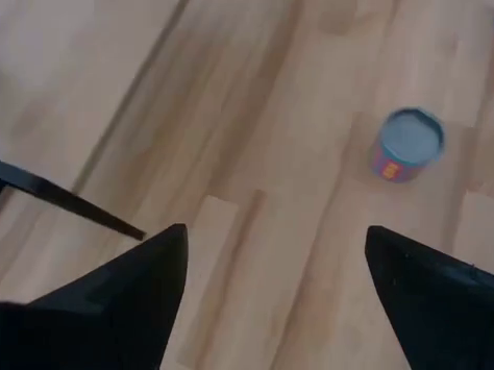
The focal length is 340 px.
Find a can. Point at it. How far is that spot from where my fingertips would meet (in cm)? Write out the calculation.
Where the fingertips would meet: at (284, 244), depth ≈ 11.0 cm
Can: at (410, 144), depth ≈ 34.7 cm
Forward = object depth - fingertip depth = 34.7 - 11.0 = 23.7 cm
Right of the fingertips ≈ 15.2 cm
Down from the fingertips ≈ -6.1 cm
Distance = √(forward² + right² + down²) = √(23.7² + 15.2² + (-6.1)²) = 28.8 cm
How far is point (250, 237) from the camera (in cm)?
38.1
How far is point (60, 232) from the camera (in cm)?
40.4
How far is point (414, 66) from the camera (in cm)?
43.6
